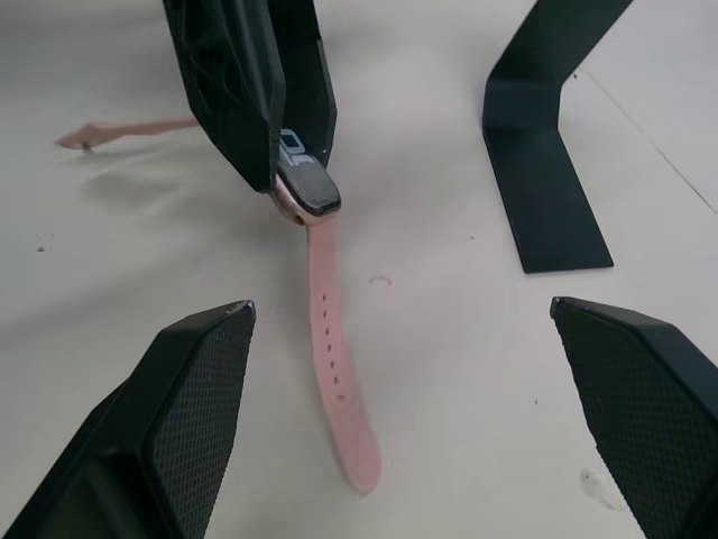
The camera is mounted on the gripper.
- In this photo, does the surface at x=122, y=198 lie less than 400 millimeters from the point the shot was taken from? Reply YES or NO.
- YES
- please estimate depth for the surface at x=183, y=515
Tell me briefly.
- The distance from the camera to the surface at x=183, y=515 is 63 millimeters.
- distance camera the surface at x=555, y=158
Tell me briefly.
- From the viewpoint of this photo, the surface at x=555, y=158 is 267 millimeters away.
